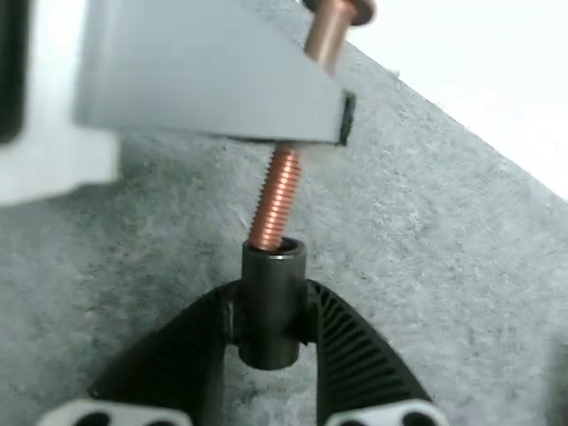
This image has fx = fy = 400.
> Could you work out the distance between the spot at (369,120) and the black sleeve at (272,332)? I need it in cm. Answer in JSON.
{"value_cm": 30.6}
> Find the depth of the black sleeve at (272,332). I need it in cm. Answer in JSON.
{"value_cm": 11.2}
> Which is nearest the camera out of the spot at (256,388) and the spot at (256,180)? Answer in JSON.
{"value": "spot at (256,388)"}
